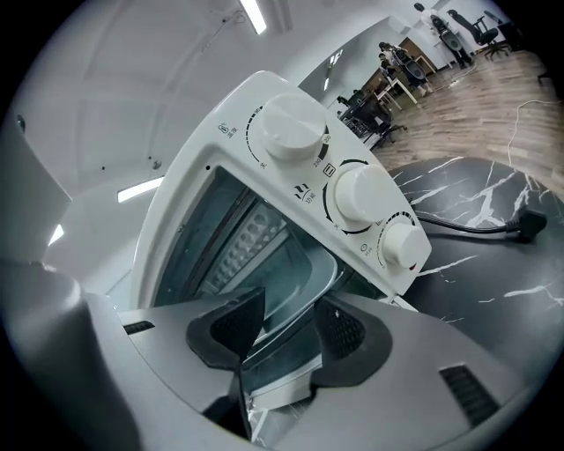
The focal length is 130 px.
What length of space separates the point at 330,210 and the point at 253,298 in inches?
3.04

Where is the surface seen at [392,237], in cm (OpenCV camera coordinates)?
(8.1, 1.0, 8.7)

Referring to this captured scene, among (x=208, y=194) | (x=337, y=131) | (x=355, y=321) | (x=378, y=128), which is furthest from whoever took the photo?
(x=378, y=128)

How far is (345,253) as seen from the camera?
94 millimetres

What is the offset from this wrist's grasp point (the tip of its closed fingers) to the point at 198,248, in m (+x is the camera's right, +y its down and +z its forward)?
(-0.099, -0.024, 0.033)

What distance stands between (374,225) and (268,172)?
8.5 centimetres

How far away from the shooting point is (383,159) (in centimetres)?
175.3

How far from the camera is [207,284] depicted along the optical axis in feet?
1.046

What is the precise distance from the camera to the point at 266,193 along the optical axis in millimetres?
82

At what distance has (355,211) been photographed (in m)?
0.071

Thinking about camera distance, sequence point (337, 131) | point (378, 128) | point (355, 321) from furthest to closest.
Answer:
point (378, 128) → point (337, 131) → point (355, 321)

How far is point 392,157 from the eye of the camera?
1.568m

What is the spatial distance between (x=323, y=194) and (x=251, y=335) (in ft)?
0.363

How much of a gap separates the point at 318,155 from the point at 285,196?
34 mm

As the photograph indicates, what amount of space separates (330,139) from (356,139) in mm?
22

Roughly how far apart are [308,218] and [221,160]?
0.219 ft

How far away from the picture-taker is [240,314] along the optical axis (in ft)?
0.221

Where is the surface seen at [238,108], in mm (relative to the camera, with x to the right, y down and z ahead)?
(-31, -73, 65)

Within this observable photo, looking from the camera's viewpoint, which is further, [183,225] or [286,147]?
[183,225]

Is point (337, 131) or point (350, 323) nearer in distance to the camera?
point (350, 323)

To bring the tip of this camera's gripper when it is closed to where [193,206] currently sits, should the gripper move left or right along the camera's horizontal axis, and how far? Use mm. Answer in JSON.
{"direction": "left", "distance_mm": 61}

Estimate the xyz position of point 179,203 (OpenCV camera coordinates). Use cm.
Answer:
(-7.3, -1.5, 7.4)

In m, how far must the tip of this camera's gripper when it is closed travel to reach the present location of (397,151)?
2.520

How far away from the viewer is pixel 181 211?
0.077 meters

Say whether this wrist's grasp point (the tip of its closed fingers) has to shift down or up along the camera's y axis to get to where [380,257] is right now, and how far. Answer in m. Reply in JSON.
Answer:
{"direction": "up", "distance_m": 0.026}

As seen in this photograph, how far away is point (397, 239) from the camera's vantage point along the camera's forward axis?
84 mm
